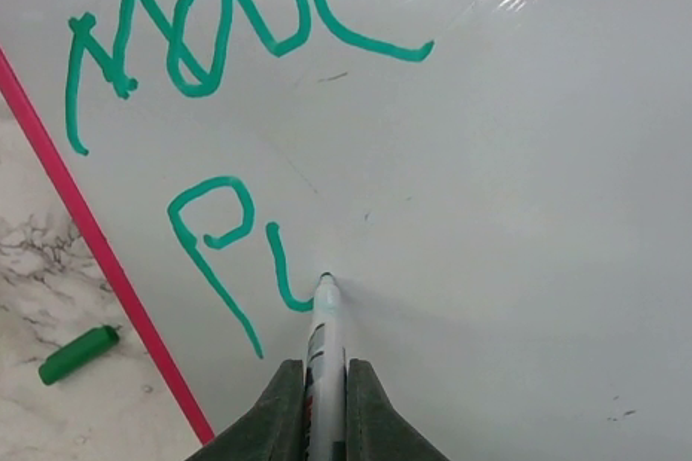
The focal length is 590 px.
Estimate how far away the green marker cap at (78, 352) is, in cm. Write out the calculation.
Physical size ≈ 4.3 cm
Opposite edges: (41, 376), (115, 330)
Apparent size = √((115 - 41)² + (376 - 330)²) = 87 px
Depth = focal length × physical size / apparent size = 590 × 4.3 / 87 = 29.2 cm
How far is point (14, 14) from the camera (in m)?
0.146
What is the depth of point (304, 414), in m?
0.116
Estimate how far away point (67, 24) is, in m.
0.148
